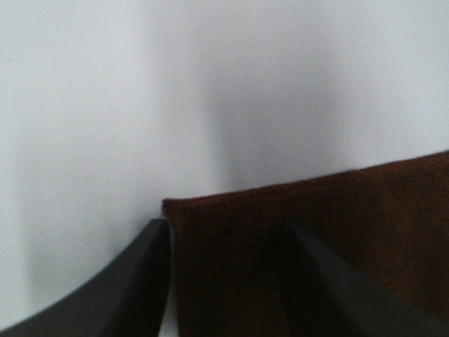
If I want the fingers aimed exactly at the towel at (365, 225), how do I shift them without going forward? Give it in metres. 0.05 m to the right and 0.00 m up
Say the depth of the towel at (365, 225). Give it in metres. 0.13 m
